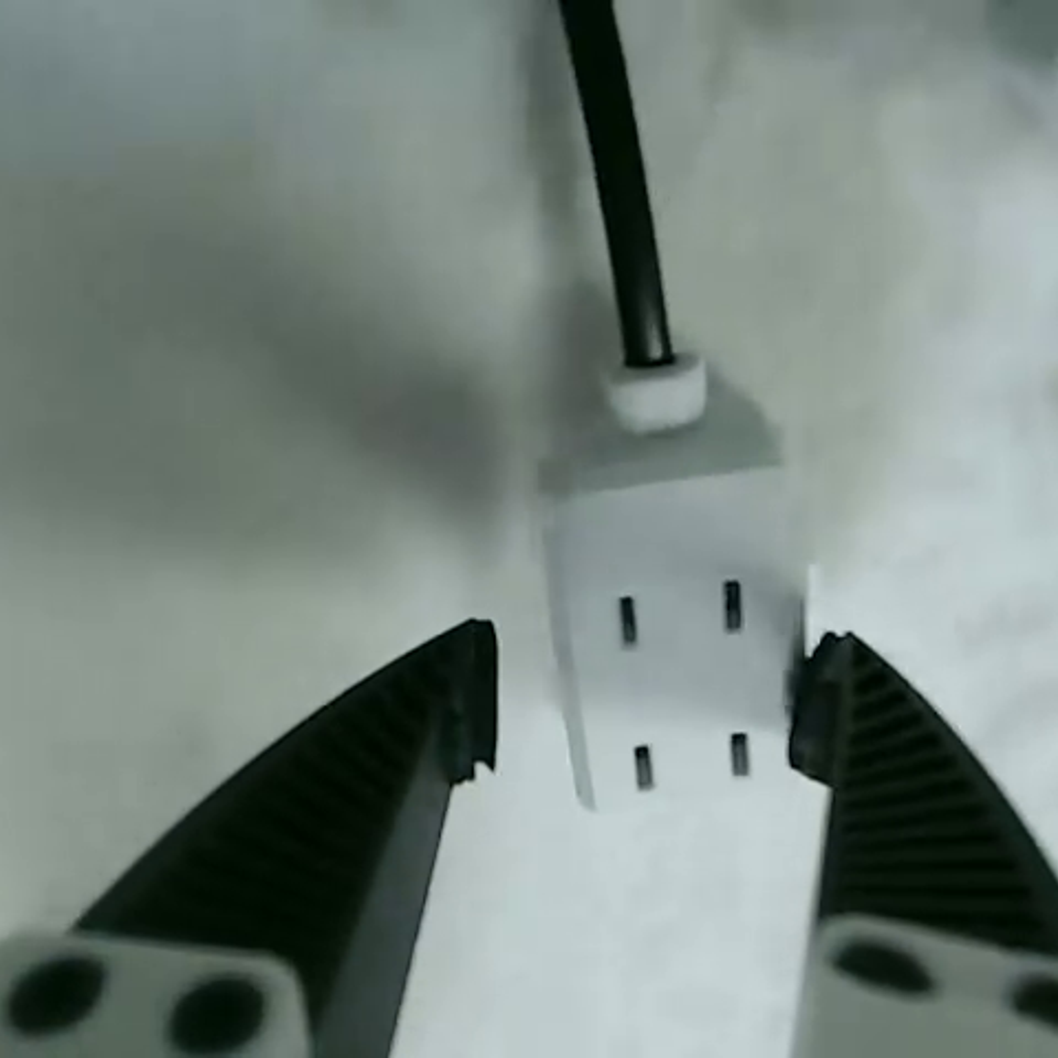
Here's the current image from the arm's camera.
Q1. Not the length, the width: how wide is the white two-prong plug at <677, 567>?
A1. 3 cm

